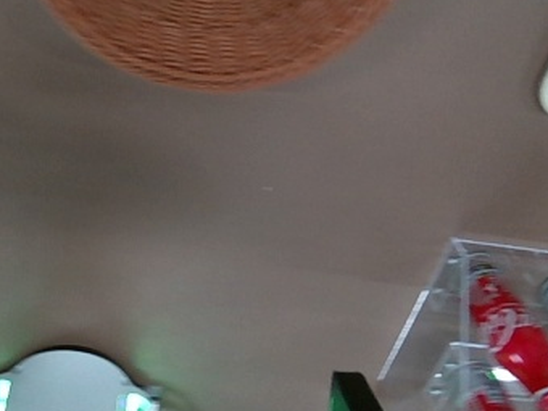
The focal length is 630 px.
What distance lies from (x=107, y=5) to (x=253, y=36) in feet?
0.382

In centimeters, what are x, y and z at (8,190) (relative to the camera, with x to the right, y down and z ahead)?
(-25.1, -1.4, 56.8)

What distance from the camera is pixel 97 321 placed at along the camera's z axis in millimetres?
677

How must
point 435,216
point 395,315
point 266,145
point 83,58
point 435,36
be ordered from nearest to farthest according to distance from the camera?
1. point 83,58
2. point 435,36
3. point 266,145
4. point 435,216
5. point 395,315

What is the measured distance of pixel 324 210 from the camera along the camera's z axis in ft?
2.067

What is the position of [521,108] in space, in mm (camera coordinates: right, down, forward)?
(223, -89, 594)

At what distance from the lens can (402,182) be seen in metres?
0.623

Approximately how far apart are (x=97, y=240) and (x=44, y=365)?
0.164 meters

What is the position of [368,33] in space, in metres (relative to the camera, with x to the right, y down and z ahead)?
(0.078, -0.144, 0.530)

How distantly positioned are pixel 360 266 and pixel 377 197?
0.288 feet

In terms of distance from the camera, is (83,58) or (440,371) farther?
(440,371)

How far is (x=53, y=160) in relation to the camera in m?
0.556

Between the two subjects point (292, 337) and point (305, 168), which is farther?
point (292, 337)

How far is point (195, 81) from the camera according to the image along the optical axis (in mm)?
472

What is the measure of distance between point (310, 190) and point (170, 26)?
0.706 feet

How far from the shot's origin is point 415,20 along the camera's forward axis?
1.739ft

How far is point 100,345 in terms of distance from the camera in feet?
2.293

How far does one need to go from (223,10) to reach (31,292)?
36.3cm

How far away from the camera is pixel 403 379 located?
0.785 m

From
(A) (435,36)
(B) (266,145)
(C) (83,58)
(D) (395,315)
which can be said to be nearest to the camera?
(C) (83,58)

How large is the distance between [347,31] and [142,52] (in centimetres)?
15.4

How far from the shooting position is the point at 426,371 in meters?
0.780
